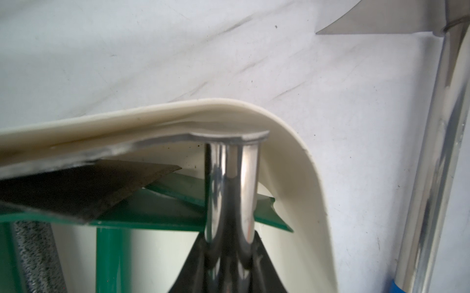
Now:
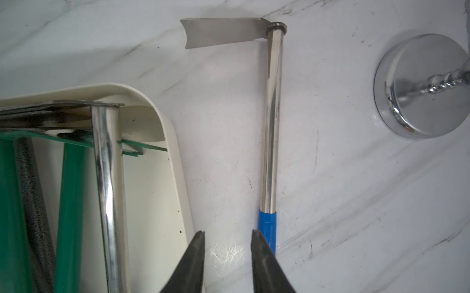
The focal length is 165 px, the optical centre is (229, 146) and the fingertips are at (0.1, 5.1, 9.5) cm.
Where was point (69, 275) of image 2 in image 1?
out of view
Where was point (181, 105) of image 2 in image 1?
[298, 120]
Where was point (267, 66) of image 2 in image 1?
[445, 70]
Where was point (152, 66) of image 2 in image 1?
[264, 54]
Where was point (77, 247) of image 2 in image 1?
out of view
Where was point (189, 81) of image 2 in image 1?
[315, 85]
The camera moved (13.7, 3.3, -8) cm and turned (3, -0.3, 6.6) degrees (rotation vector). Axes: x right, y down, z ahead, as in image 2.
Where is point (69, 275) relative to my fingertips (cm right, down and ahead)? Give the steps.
Same point in image 1: out of view, so can't triangulate
Depth ~ 18.6 cm
Right of the camera ~ -18.1 cm
Down from the camera ~ 13.6 cm
From the fingertips = (right, down, depth) - fingertips = (-18.1, 13.6, 18.6) - (0.1, 5.1, 9.5) = (-18.2, 8.5, 9.1) cm
Between the fingers? no
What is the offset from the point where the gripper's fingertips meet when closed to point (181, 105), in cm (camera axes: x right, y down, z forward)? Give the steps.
Same point in image 1: (298, 120)
Lens distortion: small
Corrected for the turn = (298, 120) rotated by (-3, 0.3, -6.6) degrees = (296, 121)
Parallax in x = 296 - 181 = 115 px
Pixels from centre = 296 - 229 = 67 px
Depth = (focal length * move right - pixels from centre * move ahead) / parallax = (165 * 13.7 - 67 * (-8)) / 115 = (2260.5 - (-536)) / 115 = 2796.5 / 115 = 24.3 cm
Right of the camera ~ -7.1 cm
Down from the camera ~ -5.6 cm
From the fingertips = (right, down, depth) - fingertips = (-7.1, -5.6, 24.3) - (0.1, 5.1, 9.5) = (-7.2, -10.7, 14.8) cm
Between the fingers? no
